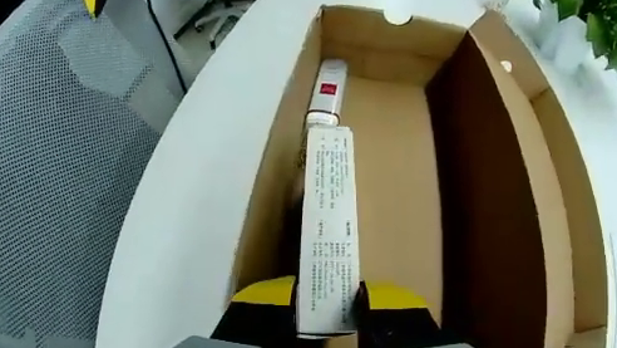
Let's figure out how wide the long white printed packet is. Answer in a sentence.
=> The real-world width of the long white printed packet is close to 0.025 metres.
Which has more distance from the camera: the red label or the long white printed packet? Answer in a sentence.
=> Ranking the long white printed packet and the red label by depth, the farther comes out as the red label.
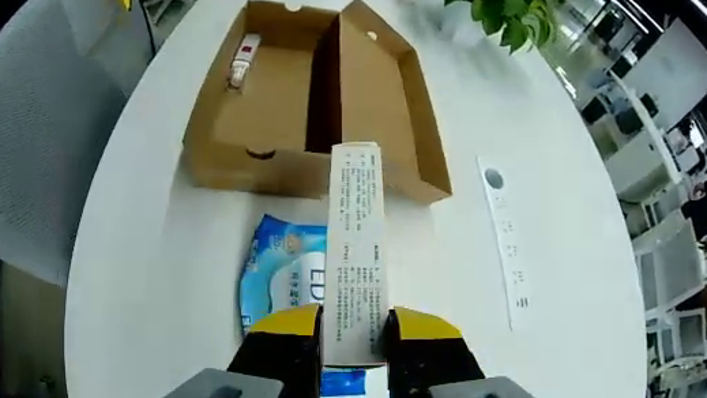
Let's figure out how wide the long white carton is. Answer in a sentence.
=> The real-world width of the long white carton is close to 0.025 metres.
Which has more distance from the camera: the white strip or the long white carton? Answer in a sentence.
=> Ranking the long white carton and the white strip by depth, the farther comes out as the white strip.
